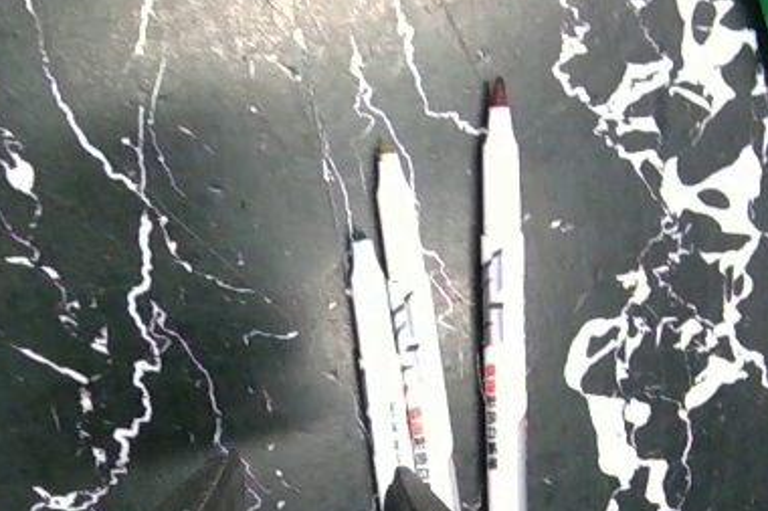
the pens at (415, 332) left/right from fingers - right 2.4 centimetres
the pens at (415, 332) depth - 19.1 centimetres
